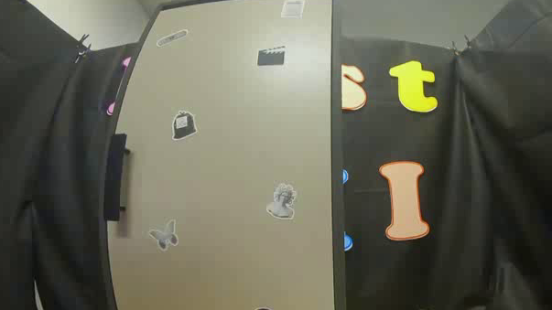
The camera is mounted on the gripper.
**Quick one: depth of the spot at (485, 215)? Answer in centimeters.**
Roughly 80.9 centimeters

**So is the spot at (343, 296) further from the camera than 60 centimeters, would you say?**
No

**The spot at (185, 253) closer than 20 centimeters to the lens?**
No

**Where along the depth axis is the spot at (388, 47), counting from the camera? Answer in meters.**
Roughly 1.143 meters

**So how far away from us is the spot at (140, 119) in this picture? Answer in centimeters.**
Roughly 46.6 centimeters

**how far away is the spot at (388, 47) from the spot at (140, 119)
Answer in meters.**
Roughly 1.089 meters

